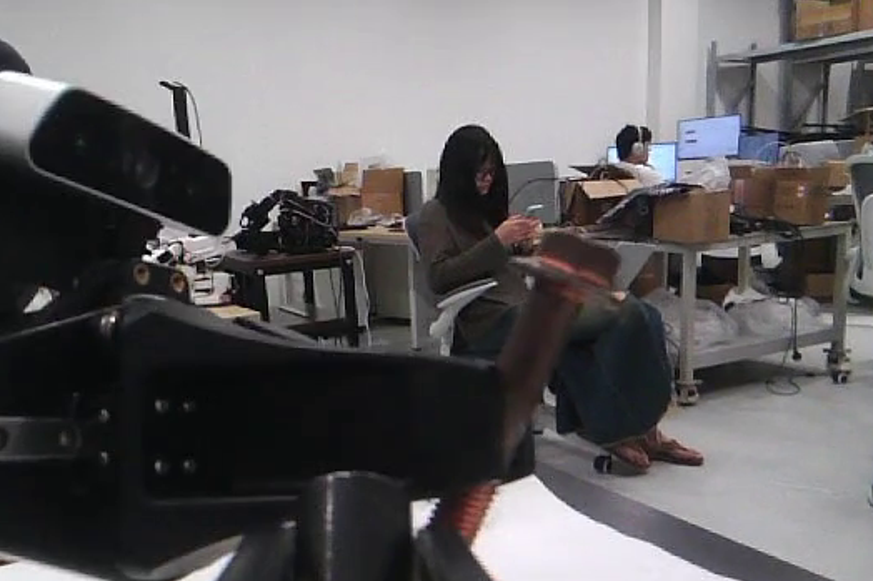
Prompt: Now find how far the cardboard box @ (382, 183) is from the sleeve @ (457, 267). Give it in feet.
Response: The sleeve @ (457, 267) and the cardboard box @ (382, 183) sit about 7.4ft from each other.

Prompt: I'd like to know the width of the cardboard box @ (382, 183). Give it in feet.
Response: Side to side, the width of the cardboard box @ (382, 183) is about 0.9ft.

